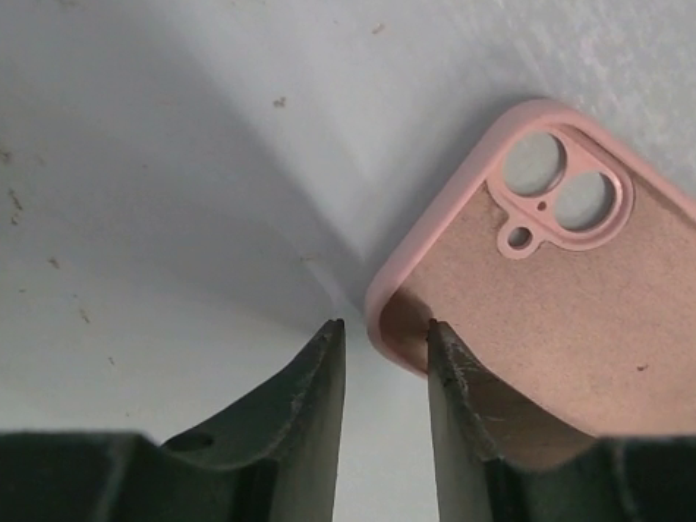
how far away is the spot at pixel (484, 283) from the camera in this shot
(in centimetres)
It's about 14.8 centimetres away.
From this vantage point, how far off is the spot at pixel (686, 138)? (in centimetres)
It's 13.4 centimetres away.
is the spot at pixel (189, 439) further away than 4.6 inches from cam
no
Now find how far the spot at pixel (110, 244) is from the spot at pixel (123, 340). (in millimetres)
That's roughly 28 millimetres.
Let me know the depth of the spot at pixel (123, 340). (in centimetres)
15.0 centimetres, roughly.
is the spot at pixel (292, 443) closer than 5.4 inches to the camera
yes
